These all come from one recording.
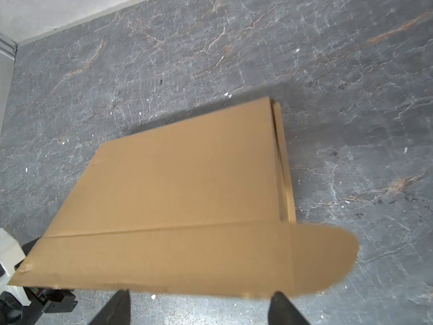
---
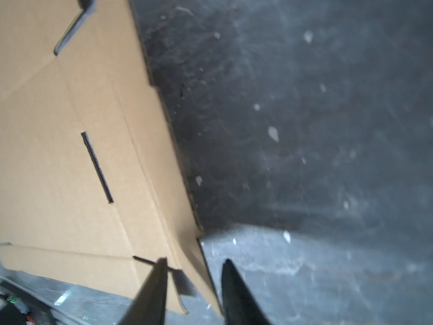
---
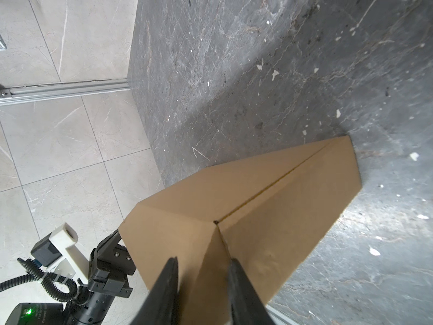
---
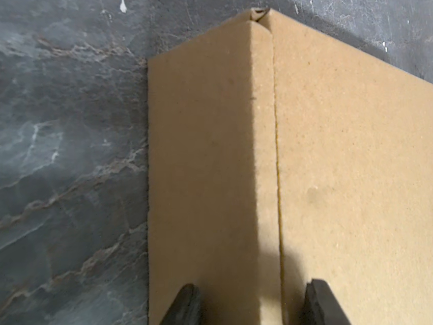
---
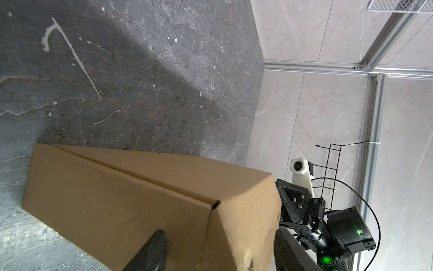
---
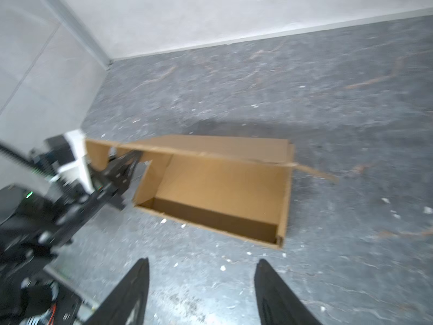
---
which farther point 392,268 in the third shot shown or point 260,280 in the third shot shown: point 392,268 in the third shot shown
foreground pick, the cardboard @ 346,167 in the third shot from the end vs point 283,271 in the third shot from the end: point 283,271 in the third shot from the end
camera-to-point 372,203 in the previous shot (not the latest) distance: 27 inches
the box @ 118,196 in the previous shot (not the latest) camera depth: 4 inches
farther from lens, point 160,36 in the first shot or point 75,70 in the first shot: point 75,70 in the first shot
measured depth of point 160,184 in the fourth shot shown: 5 inches
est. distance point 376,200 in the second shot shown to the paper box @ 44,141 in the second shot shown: 9 inches
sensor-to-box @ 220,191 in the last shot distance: 15 inches
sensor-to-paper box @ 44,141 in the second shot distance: 6 inches
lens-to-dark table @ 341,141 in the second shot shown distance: 3 inches
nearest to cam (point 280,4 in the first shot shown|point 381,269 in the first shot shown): point 381,269 in the first shot shown
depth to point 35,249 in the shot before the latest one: 7 inches
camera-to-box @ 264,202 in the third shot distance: 4 inches
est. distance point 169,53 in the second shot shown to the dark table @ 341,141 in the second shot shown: 4 inches
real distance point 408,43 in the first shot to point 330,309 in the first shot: 12 inches
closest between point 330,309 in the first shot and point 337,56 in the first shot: point 330,309 in the first shot
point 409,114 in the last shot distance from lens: 14 inches
